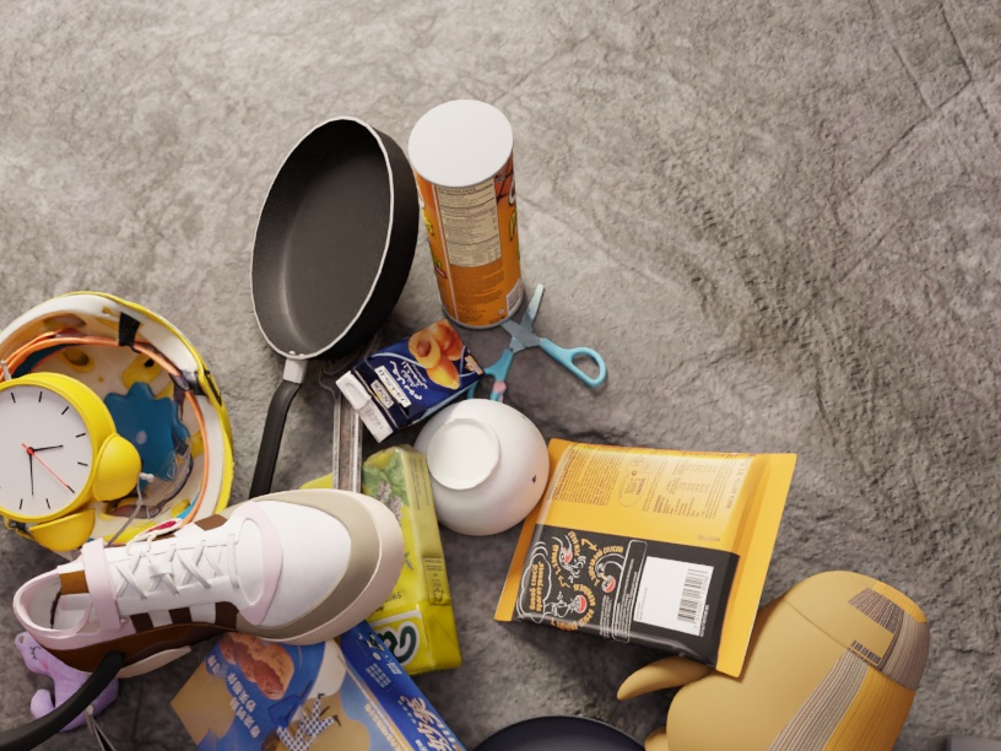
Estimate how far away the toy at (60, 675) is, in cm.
94.9
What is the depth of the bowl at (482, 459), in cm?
91.6
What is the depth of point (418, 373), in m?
0.899
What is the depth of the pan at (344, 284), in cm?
95.8
